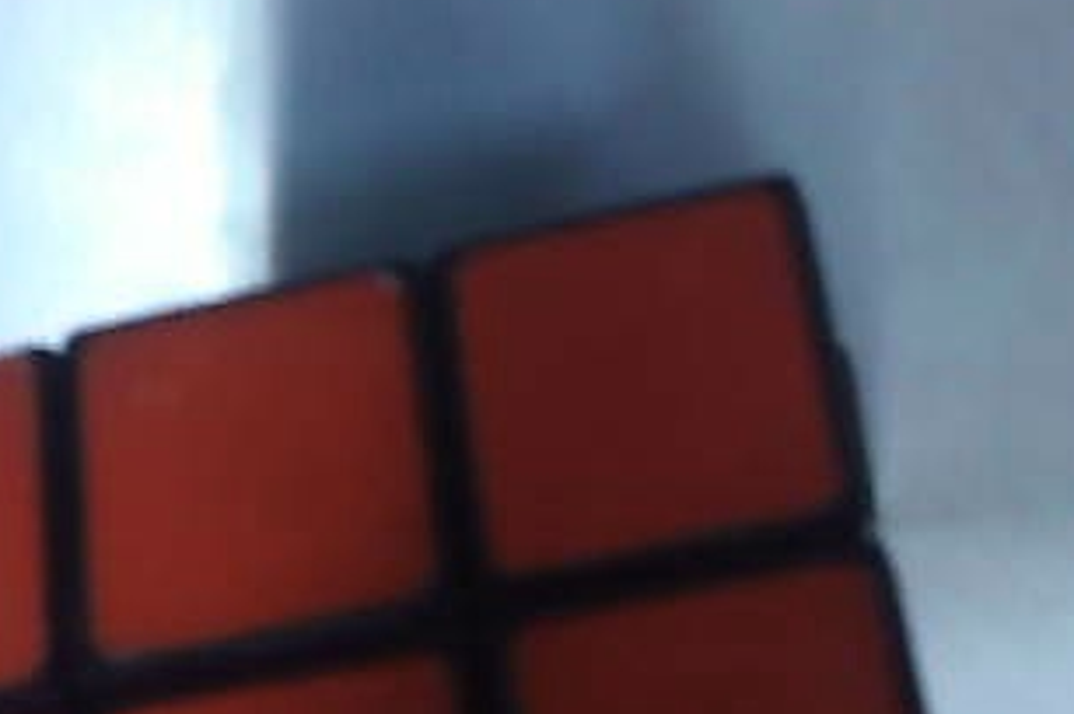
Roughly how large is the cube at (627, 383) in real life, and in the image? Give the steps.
Physical size ≈ 1.9 cm
Edge pixels: (466, 415), (830, 344)
Size in pixels = √((830 - 466)² + (415 - 344)²) = 371 px
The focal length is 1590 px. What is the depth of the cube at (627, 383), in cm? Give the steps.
Depth = focal length · physical size / size in pixels = 1590 · 1.9 / 371 = 8.1 cm
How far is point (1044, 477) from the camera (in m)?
0.13
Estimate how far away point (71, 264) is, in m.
0.13
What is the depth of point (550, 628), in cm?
7.8
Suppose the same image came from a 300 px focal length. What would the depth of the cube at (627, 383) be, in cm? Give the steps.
Depth = focal length · physical size / size in pixels = 300 · 1.9 / 371 = 1.5 cm
